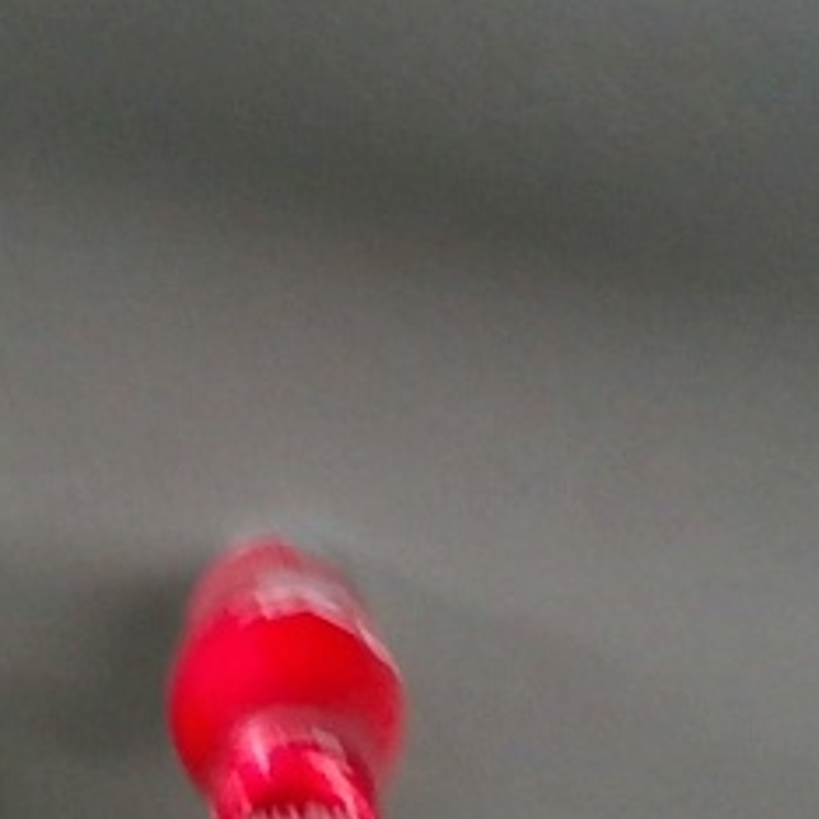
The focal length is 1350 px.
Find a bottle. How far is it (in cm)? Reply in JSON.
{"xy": [285, 680], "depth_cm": 26.5}
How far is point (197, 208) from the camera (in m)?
0.382
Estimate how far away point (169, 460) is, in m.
0.390
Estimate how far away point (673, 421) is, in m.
0.403
